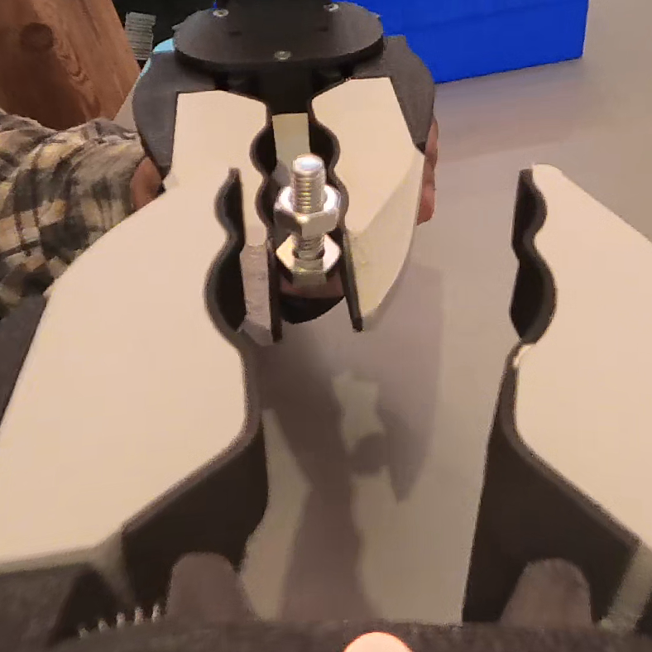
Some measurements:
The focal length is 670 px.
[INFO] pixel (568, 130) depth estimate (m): 0.422
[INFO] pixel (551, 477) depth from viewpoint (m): 0.070
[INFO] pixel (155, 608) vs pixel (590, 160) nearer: pixel (155, 608)
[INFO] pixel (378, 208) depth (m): 0.163
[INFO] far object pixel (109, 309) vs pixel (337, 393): pixel (337, 393)
